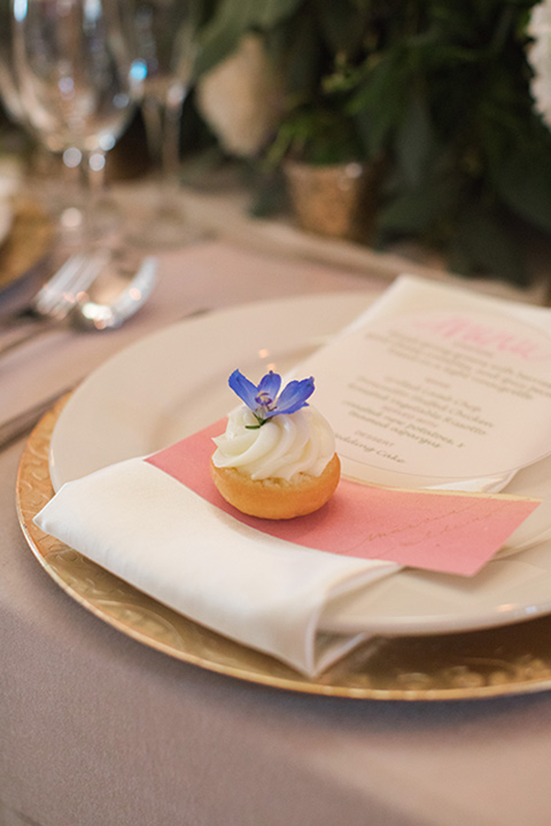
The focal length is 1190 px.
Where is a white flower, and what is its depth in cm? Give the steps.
Pixel: (242, 99)
Opposite edges: (237, 154), (248, 34)
Apparent size = sqrt((248 - 237)^2 + (154 - 34)^2) = 121 px
Real size: about 8.3 cm
Depth = focal length * real size / apparent size = 1190 * 8.3 / 121 = 81.6 cm
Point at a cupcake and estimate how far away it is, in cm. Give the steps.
Pixel: (276, 451)
Opposite edges: (265, 375), (284, 517)
Apparent size = sqrt((284 - 265)^2 + (517 - 375)^2) = 143 px
Real size: about 5.1 cm
Depth = focal length * real size / apparent size = 1190 * 5.1 / 143 = 42.4 cm
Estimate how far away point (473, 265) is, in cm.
75.8
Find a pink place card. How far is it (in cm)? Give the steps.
Pixel: (373, 516)
Opposite edges: (149, 461), (504, 540)
Apparent size = sqrt((504 - 149)^2 + (540 - 461)^2) = 364 px
Real size: about 12.8 cm
Depth = focal length * real size / apparent size = 1190 * 12.8 / 364 = 41.8 cm
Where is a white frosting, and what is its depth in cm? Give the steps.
Pixel: (276, 444)
Opposite edges: (217, 446), (334, 442)
Apparent size = sqrt((334 - 217)^2 + (446 - 442)^2) = 117 px
Real size: about 4.1 cm
Depth = focal length * real size / apparent size = 1190 * 4.1 / 117 = 41.7 cm
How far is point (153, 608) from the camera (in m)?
0.394
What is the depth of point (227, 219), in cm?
86.5
